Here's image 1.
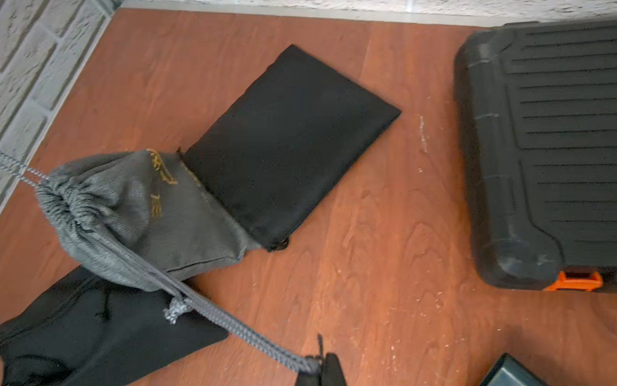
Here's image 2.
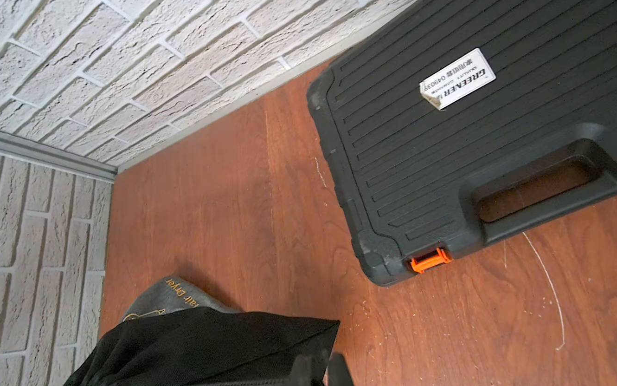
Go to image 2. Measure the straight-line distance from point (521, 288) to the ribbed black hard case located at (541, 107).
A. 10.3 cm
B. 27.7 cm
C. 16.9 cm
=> C. 16.9 cm
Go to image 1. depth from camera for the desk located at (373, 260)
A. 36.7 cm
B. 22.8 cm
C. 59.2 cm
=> A. 36.7 cm
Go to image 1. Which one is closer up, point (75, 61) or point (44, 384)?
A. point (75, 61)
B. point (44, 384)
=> B. point (44, 384)
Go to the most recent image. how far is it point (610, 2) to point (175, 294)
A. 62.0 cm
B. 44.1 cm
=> A. 62.0 cm
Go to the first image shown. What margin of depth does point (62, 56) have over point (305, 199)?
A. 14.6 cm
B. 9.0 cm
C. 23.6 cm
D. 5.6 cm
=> C. 23.6 cm
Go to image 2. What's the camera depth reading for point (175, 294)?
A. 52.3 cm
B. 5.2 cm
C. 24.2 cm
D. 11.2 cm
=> A. 52.3 cm
